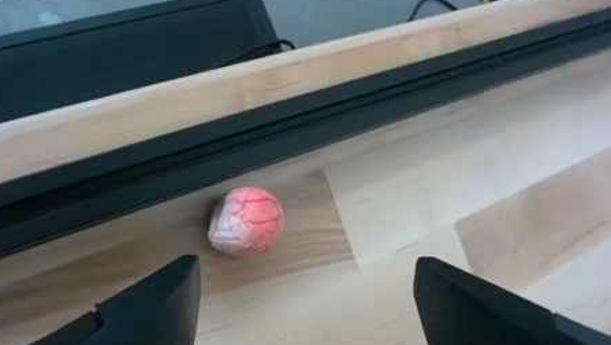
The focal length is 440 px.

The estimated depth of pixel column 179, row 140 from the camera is 0.145 m.
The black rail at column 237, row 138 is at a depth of 0.157 m.
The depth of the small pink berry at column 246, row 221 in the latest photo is 0.150 m.
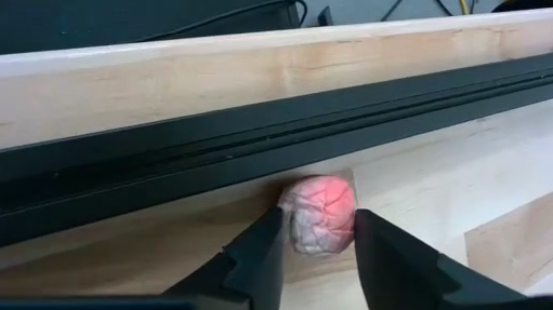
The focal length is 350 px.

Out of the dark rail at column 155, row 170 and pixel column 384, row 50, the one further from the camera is pixel column 384, row 50.
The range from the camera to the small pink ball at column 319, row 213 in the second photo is 0.103 m.
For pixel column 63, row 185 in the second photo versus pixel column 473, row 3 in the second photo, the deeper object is pixel column 473, row 3 in the second photo.
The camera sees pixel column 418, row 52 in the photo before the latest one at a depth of 0.215 m.
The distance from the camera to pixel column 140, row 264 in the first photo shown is 0.155 m.
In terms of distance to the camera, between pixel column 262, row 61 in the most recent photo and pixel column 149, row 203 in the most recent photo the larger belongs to pixel column 262, row 61 in the most recent photo.
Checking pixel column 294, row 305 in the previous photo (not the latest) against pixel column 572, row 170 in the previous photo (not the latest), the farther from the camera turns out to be pixel column 572, row 170 in the previous photo (not the latest).
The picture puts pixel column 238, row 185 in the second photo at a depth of 0.114 m.
